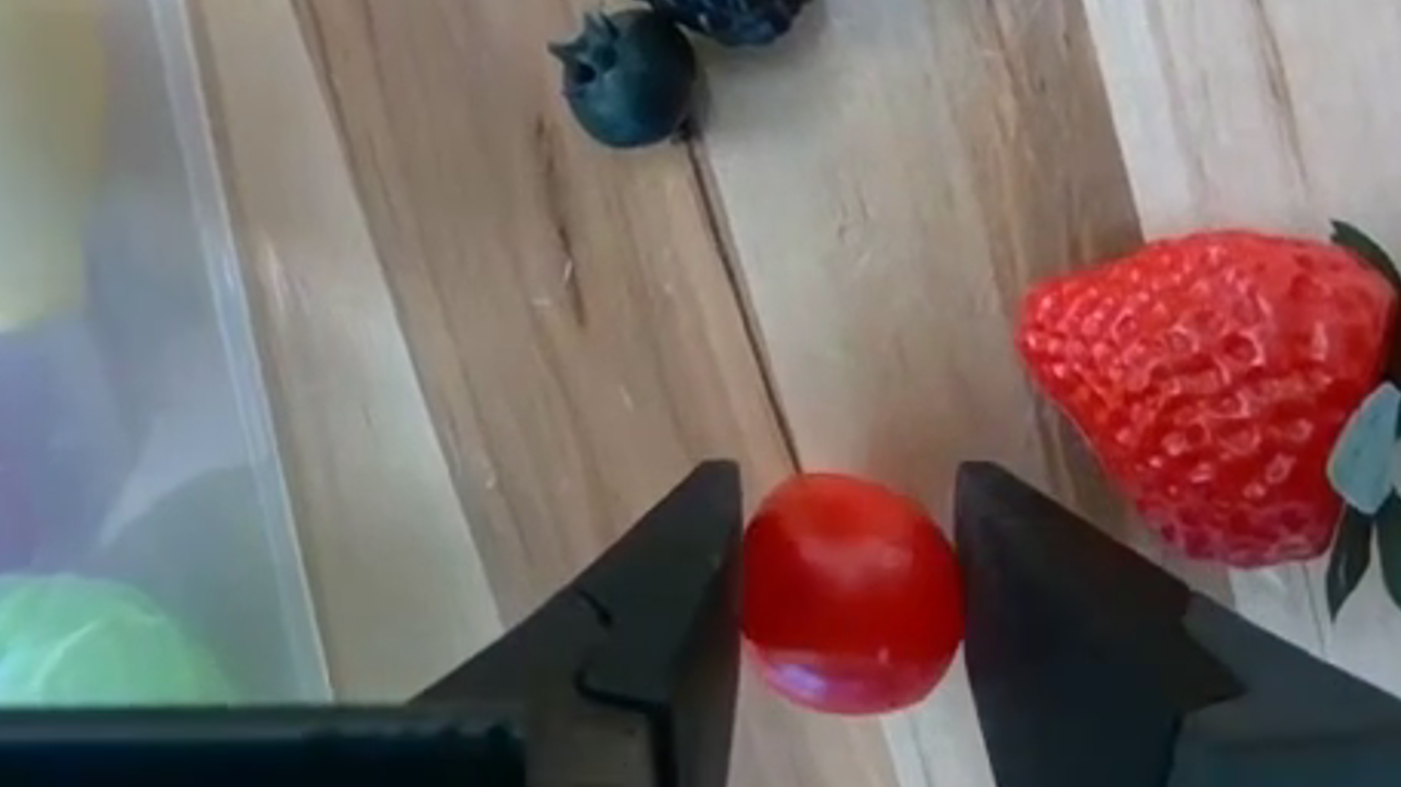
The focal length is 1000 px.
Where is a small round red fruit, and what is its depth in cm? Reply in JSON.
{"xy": [849, 591], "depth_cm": 9.6}
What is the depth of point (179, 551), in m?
0.13
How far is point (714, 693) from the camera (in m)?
0.07
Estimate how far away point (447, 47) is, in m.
0.12
